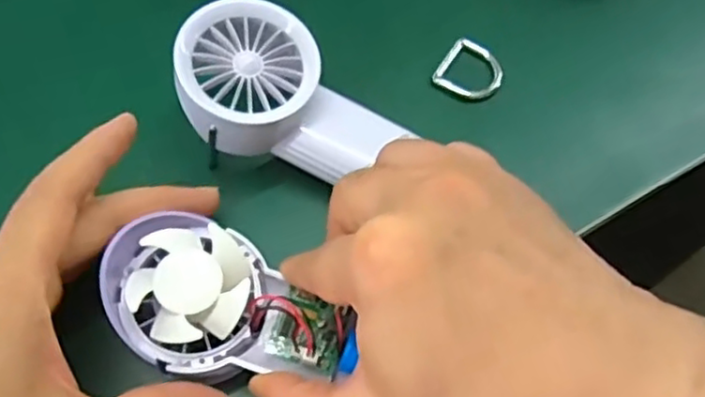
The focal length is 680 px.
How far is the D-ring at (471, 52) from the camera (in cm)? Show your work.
Edges: (443, 58), (500, 88)
True size ≈ 3.4 cm
Size in pixels = √((500 - 443)² + (88 - 58)²) = 64 px
Depth = focal length × true size / size in pixels = 680 × 3.4 / 64 = 36.1 cm
